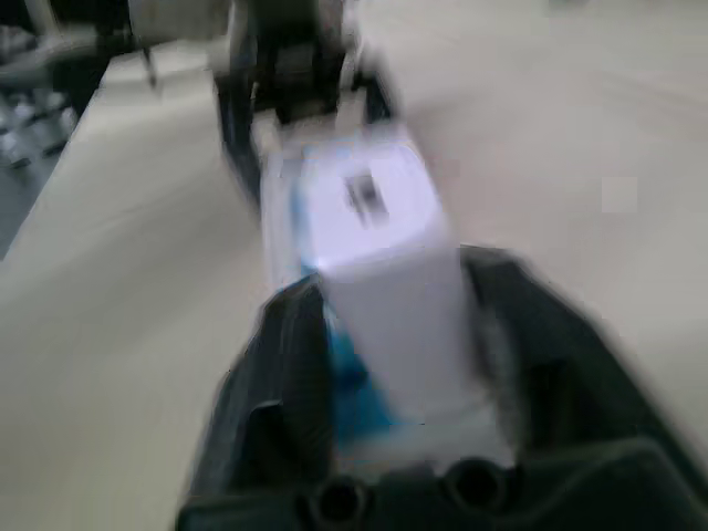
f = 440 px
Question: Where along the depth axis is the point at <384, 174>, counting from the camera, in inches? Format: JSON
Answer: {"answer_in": 3.6}

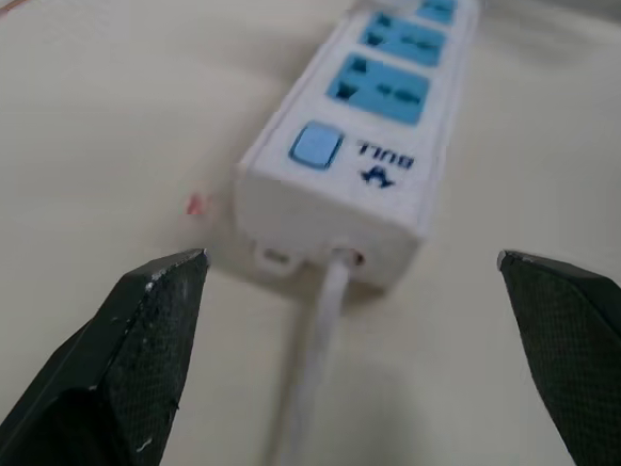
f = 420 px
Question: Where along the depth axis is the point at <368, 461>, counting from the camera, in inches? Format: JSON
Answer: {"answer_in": 4.1}

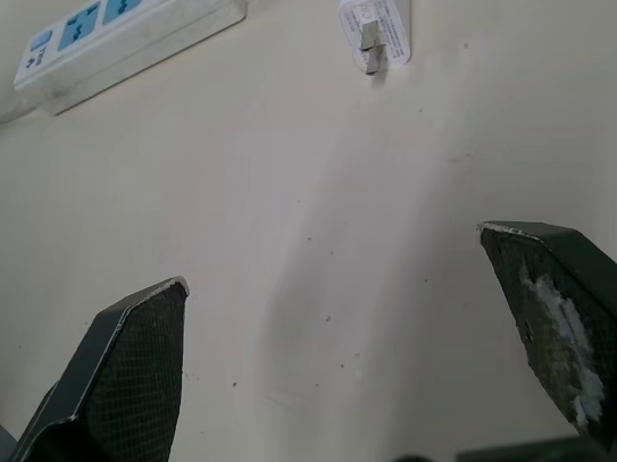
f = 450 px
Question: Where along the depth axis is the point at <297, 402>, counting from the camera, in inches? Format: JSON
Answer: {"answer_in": 5.5}

